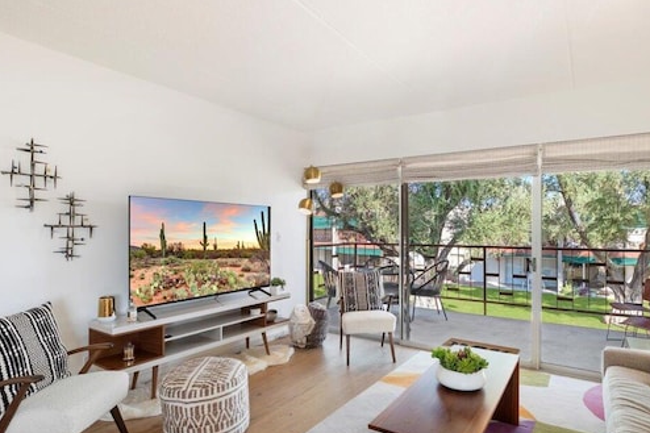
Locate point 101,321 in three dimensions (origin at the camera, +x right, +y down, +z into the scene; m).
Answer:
(-1.59, 0.76, 2.79)

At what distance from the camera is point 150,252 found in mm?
3057

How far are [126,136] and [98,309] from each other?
4.55 feet

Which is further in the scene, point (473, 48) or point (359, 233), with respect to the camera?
point (359, 233)

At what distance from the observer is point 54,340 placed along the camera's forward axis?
7.58 feet

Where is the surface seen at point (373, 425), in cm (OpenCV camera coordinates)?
(22, 94, 166)

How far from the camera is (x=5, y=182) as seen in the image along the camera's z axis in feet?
8.63

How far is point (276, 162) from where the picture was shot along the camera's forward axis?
15.0 feet

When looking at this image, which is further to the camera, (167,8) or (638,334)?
(638,334)

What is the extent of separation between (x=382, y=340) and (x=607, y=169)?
269cm

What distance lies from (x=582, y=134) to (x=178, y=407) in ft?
12.1

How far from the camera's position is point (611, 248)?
416cm

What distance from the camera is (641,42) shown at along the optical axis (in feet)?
8.03

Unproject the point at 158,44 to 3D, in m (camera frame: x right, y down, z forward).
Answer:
(-1.10, -1.14, 2.68)

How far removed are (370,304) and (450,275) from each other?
185 centimetres

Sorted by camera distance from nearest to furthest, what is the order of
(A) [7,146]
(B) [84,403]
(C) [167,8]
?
(B) [84,403] → (C) [167,8] → (A) [7,146]

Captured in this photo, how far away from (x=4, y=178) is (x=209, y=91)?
165cm

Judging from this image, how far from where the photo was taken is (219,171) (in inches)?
155

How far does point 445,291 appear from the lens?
542cm

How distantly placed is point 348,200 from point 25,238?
329 centimetres

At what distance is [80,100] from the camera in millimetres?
2974

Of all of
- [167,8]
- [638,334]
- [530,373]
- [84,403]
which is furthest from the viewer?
[638,334]

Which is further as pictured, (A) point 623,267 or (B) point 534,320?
(A) point 623,267
